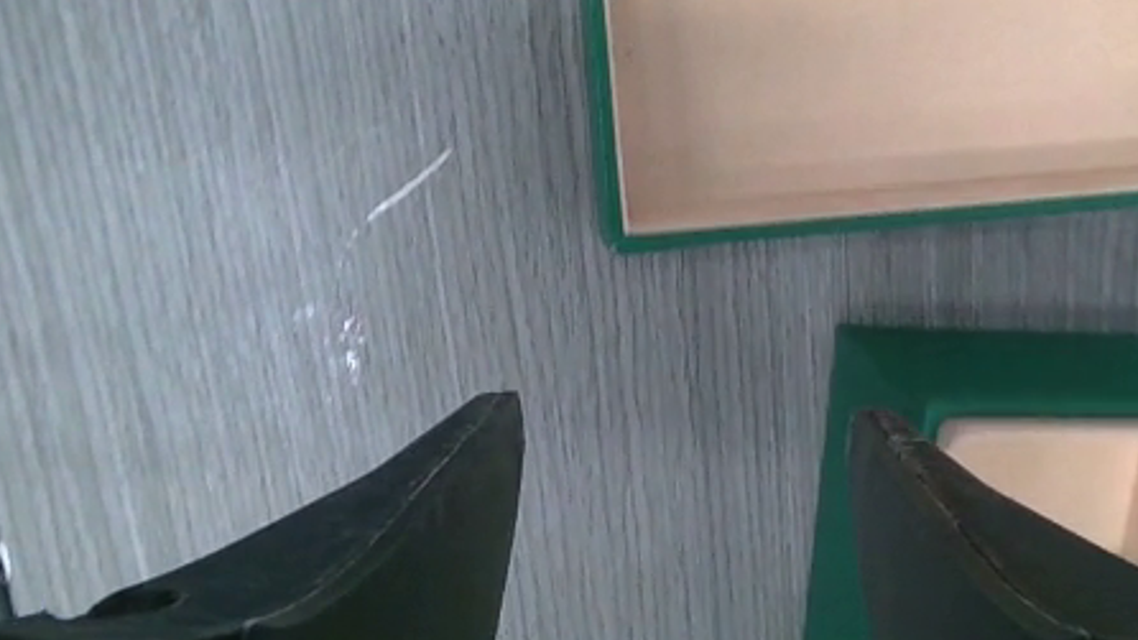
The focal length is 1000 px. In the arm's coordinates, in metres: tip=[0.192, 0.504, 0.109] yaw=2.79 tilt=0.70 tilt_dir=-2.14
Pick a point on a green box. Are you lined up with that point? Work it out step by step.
Green box: pixel (799, 72)
Going straight down, the gripper lands at: (618, 311)
Error right in the picture ~ 0.042 m
Error up in the picture ~ 0.055 m
Picture right, in the arm's axes = (cos(yaw), sin(yaw)) = (cos(2.79), sin(2.79)) = (-0.939, 0.344)
Picture up, in the arm's axes = (-sin(yaw), cos(yaw)) = (-0.344, -0.939)
Move = error right * picture right + error up * picture up = 0.042 * (-0.939, 0.344) + 0.055 * (-0.344, -0.939) = (-0.058, -0.037) m
New position = tip + move = (0.192, 0.504) + (-0.058, -0.037) = (0.134, 0.467) m
Distance to move = sqrt((-0.058)**2 + (-0.037)**2) = 0.069 m
Lined up (within 0.02 m)? 0.069 >= 0.02, so no
